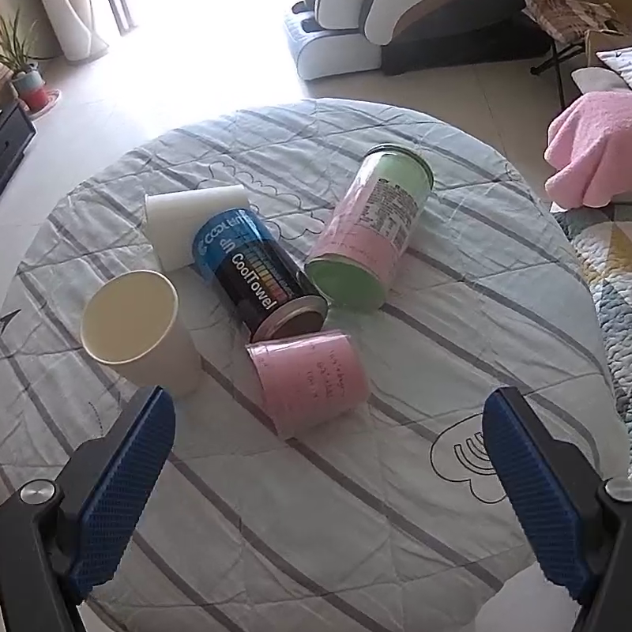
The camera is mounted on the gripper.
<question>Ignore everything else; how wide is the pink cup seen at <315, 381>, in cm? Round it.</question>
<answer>approx. 6 cm</answer>
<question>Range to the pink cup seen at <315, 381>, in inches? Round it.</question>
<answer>approx. 12 in</answer>
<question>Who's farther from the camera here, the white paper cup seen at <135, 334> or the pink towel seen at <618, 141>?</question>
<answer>the pink towel</answer>
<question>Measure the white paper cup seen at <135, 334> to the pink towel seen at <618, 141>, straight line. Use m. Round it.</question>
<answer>approx. 0.83 m</answer>
